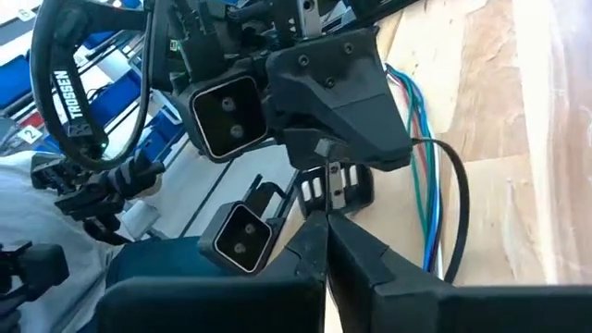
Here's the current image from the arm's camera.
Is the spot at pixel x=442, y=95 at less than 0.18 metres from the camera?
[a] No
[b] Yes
[a] No
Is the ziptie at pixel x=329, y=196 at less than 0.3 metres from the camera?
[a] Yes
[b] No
[a] Yes
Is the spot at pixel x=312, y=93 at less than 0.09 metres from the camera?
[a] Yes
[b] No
[b] No
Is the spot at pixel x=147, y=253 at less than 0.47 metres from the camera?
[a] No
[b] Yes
[a] No
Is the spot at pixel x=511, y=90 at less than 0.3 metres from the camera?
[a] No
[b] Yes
[b] Yes
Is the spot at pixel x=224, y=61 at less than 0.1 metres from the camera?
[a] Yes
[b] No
[b] No
